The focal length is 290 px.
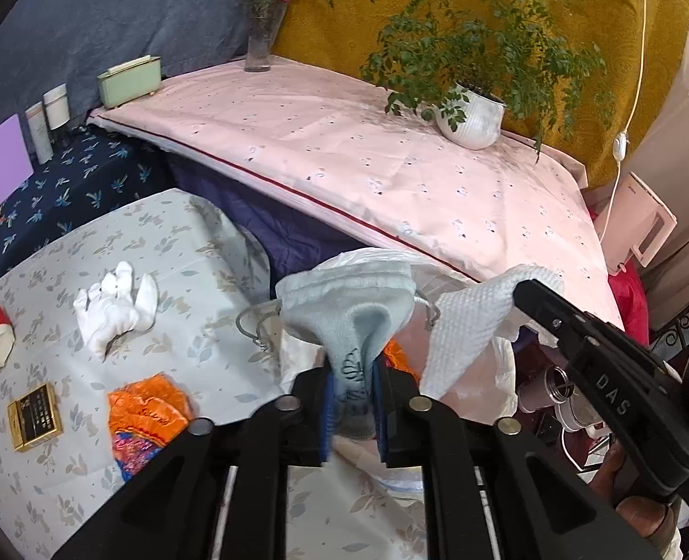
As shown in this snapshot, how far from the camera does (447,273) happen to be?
336mm

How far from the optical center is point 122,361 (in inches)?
8.37

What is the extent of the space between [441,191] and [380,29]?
687mm

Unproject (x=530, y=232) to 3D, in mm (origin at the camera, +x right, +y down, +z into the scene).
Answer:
(311, -78, 407)

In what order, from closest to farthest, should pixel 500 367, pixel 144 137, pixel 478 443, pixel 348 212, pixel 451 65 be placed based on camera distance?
pixel 478 443
pixel 500 367
pixel 348 212
pixel 144 137
pixel 451 65

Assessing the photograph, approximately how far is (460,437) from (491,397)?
261 mm

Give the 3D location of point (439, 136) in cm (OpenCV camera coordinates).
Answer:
(22.1, -33.6, 59.2)

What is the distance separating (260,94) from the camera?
1.987ft

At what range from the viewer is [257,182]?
38.3 cm

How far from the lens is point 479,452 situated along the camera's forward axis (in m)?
0.062

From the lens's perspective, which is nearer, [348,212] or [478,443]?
[478,443]

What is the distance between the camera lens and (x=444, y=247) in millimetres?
333

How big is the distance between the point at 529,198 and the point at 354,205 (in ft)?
1.312

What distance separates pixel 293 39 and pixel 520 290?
115.6 cm

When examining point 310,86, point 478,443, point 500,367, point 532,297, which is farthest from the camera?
point 310,86

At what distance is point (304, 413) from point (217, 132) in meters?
0.484

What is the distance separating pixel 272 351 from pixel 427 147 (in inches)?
19.21

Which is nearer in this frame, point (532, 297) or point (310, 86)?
point (532, 297)

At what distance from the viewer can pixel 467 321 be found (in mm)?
157

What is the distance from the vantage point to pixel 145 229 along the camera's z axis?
319 mm

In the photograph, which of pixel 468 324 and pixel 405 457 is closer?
pixel 405 457

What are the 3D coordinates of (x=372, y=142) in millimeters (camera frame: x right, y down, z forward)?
(51, -255, 493)

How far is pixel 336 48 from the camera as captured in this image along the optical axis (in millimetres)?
778
